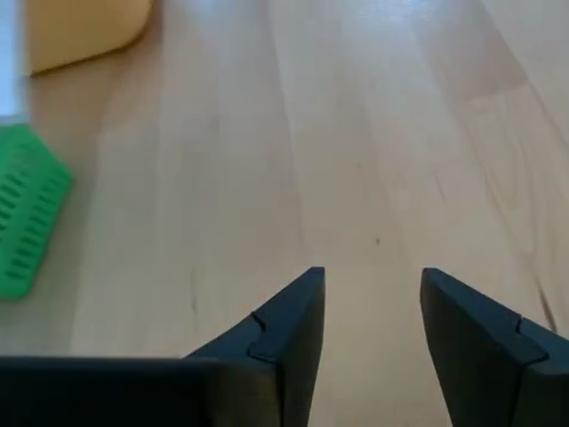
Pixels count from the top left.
the green tray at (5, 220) sideways distance from gripper (inches)	left by 7.7
remaining fingertip advance to the green tray (inches)	4.0
